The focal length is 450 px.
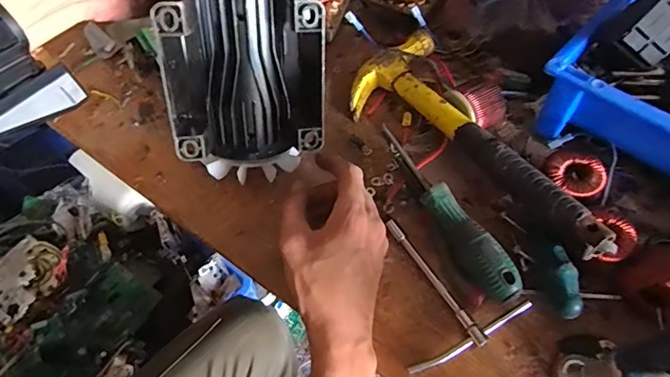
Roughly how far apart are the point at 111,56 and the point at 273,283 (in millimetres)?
378

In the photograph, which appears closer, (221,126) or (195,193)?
(221,126)

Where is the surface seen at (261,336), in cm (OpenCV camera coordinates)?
(-8.9, 18.0, 54.5)

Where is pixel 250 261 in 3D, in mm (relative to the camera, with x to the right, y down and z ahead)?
(-78, 68, 413)

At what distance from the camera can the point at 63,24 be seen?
331mm

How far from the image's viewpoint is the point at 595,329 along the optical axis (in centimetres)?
35.6

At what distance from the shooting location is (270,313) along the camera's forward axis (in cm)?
57.7

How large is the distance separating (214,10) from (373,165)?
0.682 feet

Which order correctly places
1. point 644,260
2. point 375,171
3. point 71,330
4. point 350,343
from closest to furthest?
point 350,343, point 644,260, point 375,171, point 71,330

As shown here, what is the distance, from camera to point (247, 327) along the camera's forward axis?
0.543 m

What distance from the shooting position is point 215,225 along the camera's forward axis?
43.5 centimetres

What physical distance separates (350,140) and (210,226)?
0.551 ft

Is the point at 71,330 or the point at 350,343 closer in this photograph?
the point at 350,343

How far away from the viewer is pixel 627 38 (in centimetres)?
37.6

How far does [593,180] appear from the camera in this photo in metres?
0.380

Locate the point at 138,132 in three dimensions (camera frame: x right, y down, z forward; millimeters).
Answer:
(-220, -63, 502)

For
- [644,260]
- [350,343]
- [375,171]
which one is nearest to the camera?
[350,343]

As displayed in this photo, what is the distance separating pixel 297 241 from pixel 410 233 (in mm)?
121

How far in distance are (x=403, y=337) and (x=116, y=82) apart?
44.7 cm

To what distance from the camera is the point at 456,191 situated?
0.433 meters

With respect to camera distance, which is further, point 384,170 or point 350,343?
point 384,170

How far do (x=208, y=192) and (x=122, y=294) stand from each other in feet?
1.060

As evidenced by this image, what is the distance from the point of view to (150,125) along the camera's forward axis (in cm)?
50.6
